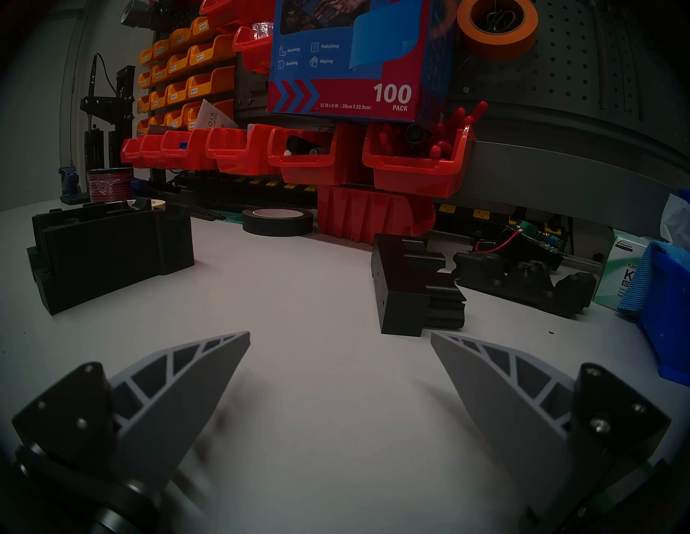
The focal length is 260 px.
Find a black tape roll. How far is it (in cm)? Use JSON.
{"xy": [262, 221], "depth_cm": 36.7}
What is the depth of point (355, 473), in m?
0.09
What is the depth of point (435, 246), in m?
0.39
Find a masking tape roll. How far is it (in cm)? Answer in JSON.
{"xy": [497, 47], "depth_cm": 27.7}
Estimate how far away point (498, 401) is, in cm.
7.0
